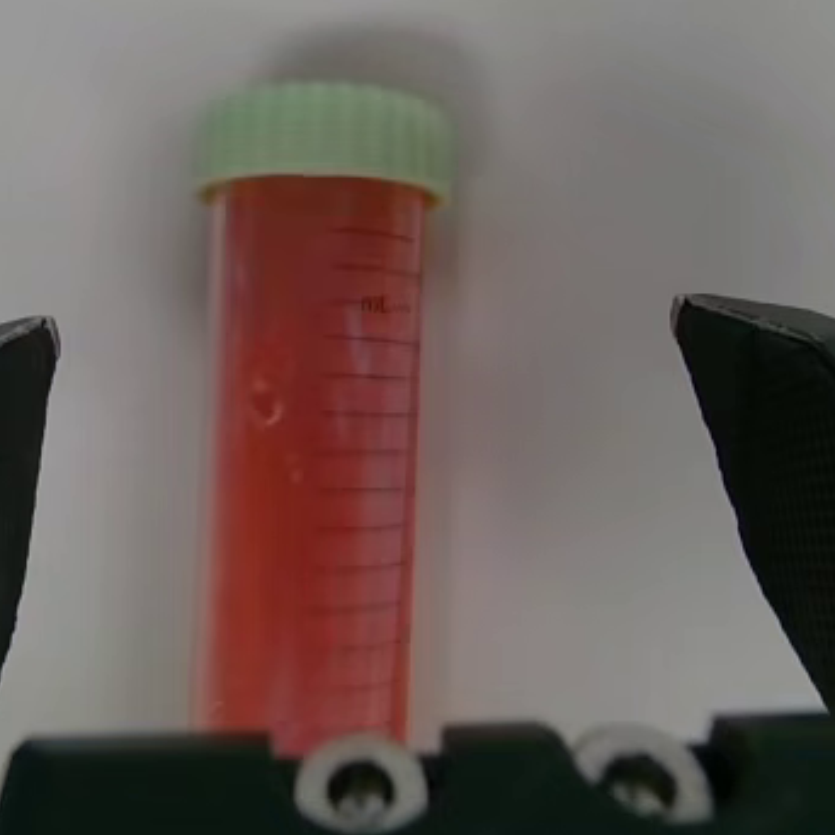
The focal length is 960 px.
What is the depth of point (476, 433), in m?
0.137
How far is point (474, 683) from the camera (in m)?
0.133
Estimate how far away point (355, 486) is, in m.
0.123
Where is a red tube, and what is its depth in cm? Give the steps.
Location: (316, 464)
Edge pixels: (217, 417), (418, 417)
Span in the image = 418 - 217 = 201 px
True span: about 2.7 cm
Distance = focal length * true span / span in the image = 960 * 2.7 / 201 = 12.9 cm
